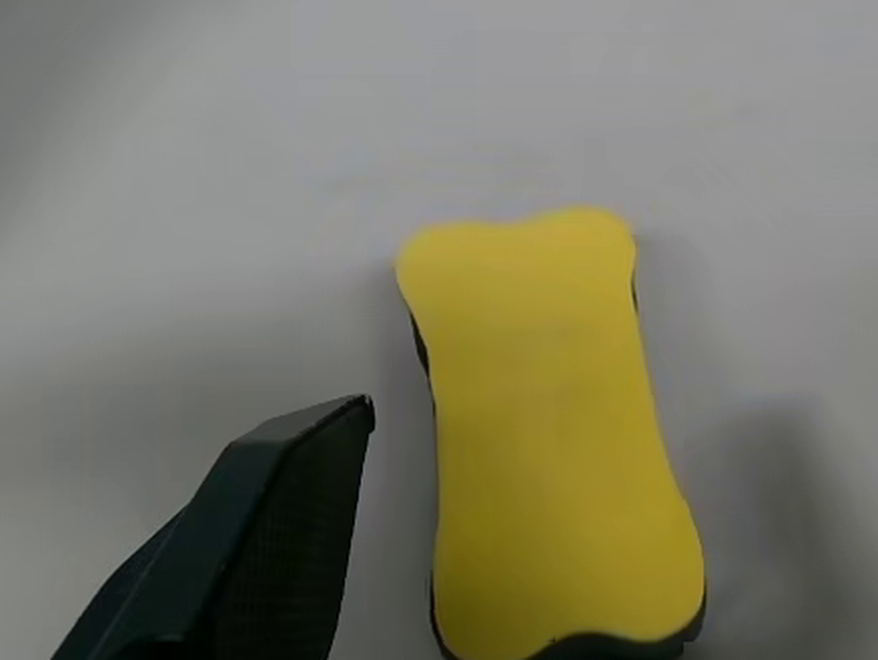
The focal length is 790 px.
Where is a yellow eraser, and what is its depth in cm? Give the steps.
Position in the image: (546, 444)
Endpoints: (436, 460), (661, 432)
Size in pixels = sqrt((661 - 436)^2 + (460 - 432)^2) = 227 px
Physical size ≈ 3.0 cm
Distance = focal length * physical size / size in pixels = 790 * 3.0 / 227 = 10.4 cm
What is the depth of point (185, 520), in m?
0.067
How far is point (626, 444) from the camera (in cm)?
10.4
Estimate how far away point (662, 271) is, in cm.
13.7
